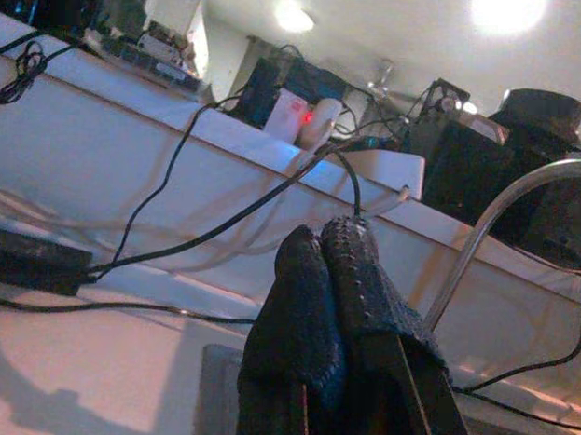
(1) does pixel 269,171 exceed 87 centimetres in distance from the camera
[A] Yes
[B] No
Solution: [B]
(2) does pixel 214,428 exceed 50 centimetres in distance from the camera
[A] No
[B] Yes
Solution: [A]
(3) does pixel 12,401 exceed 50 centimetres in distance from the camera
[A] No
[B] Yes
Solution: [A]
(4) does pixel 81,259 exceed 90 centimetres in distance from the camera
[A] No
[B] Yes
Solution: [A]
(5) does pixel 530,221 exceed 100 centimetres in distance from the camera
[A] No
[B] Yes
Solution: [A]
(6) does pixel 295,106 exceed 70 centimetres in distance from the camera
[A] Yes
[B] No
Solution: [B]
